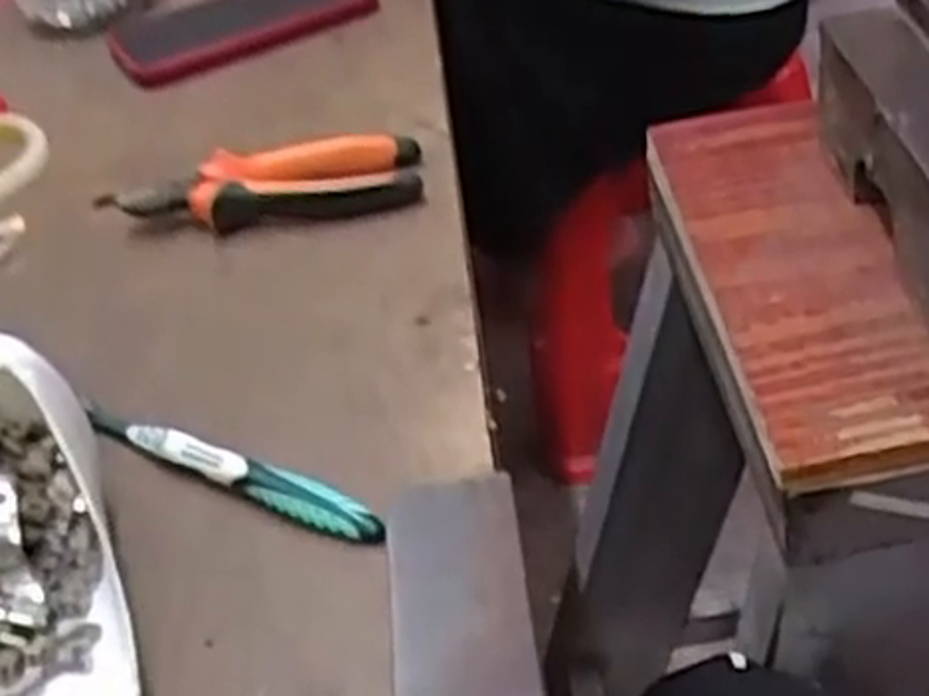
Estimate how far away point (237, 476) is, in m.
0.53
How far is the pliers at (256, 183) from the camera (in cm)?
69.3
